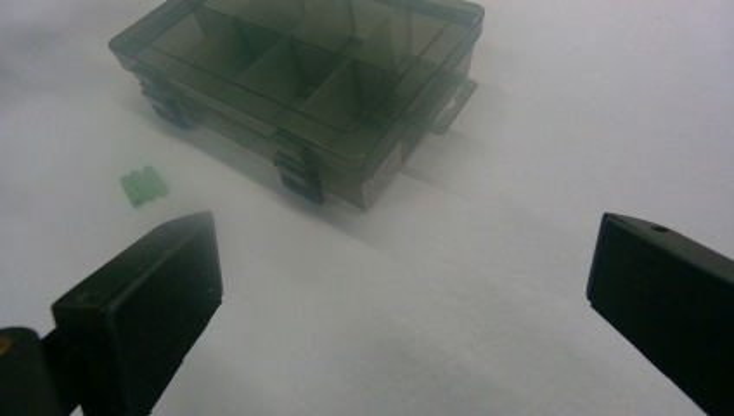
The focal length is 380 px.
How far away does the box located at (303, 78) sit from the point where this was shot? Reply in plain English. The z-distance from the camera to the box located at (303, 78) is 25.0 centimetres.
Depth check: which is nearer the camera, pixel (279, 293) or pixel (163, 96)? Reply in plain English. Of pixel (279, 293) and pixel (163, 96), the lower depth value goes to pixel (279, 293).
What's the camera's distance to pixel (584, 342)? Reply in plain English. Pixel (584, 342) sits 16.5 centimetres from the camera.
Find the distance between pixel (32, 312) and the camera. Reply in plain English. The photo places pixel (32, 312) at a depth of 20.0 centimetres.
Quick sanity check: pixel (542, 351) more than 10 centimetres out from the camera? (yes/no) yes
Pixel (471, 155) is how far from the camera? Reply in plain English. Pixel (471, 155) lies at roughly 22.1 centimetres from the camera.
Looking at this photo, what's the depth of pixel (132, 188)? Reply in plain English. From the look of it, pixel (132, 188) is 23.4 centimetres from the camera.
